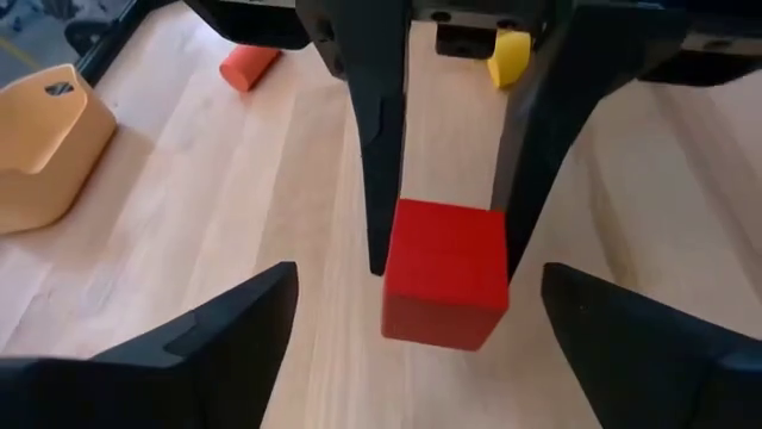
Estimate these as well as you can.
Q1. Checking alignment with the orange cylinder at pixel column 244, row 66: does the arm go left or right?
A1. left

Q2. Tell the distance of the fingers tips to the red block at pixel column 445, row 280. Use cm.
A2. 1.7

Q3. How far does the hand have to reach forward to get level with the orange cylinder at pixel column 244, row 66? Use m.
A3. 0.258

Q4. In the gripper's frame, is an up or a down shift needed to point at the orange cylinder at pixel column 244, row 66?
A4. up

